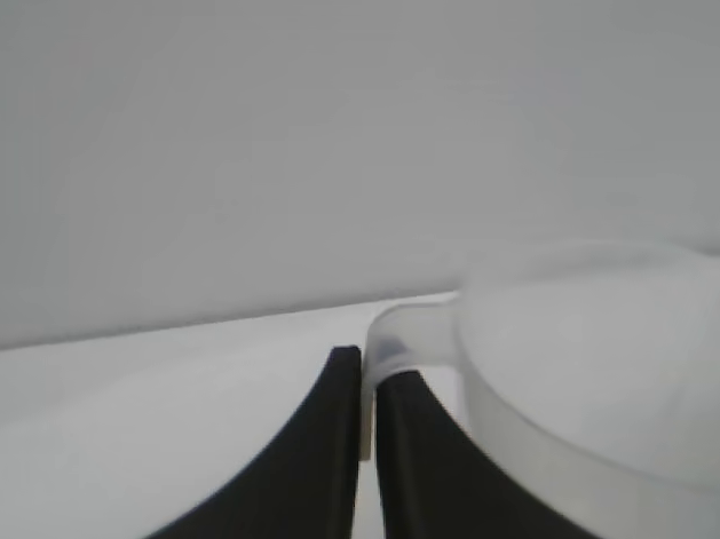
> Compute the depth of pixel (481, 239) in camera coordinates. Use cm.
The depth is 42.1 cm.
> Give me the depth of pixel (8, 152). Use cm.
I'd say 37.4 cm.
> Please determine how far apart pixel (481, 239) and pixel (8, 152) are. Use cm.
31.4 cm or so.
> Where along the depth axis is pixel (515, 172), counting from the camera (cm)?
Somewhere near 39.1 cm.
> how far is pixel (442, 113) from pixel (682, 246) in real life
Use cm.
About 20.5 cm, straight-line.
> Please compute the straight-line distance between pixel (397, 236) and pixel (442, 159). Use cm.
Looks like 6.5 cm.
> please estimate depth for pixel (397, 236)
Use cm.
That's 41.9 cm.
